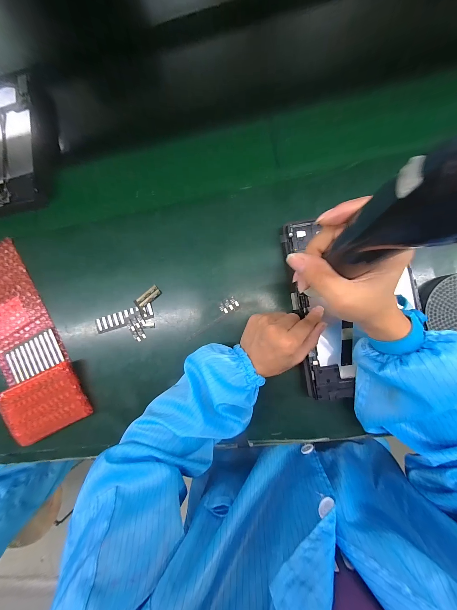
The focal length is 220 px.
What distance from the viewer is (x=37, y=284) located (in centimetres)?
37.2

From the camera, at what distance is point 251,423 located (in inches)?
12.73

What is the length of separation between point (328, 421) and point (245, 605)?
0.663 feet

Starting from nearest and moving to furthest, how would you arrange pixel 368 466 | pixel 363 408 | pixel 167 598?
1. pixel 167 598
2. pixel 363 408
3. pixel 368 466

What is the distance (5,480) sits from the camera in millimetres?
516

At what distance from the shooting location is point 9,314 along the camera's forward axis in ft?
1.226

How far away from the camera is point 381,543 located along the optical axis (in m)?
0.182

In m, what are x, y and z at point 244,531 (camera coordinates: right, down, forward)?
(0.016, 0.224, 0.213)

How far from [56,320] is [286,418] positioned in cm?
40.4

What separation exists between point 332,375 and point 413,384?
100 mm

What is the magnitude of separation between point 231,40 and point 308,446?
94.2 centimetres

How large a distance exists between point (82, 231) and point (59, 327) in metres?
0.166

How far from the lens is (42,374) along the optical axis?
0.335 meters

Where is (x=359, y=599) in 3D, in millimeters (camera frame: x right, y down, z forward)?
(95, 214, 156)

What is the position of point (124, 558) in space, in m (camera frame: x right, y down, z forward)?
(-0.088, 0.214, 0.182)

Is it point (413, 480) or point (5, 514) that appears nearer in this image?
point (413, 480)

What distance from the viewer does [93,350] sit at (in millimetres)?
353

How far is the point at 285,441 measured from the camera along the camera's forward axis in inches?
12.13

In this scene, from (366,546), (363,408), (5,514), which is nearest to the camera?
(366,546)

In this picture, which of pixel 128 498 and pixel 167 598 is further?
pixel 128 498

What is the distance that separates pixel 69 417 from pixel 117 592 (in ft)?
0.790

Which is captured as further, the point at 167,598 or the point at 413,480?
the point at 413,480

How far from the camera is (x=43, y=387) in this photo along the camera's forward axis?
33.4cm
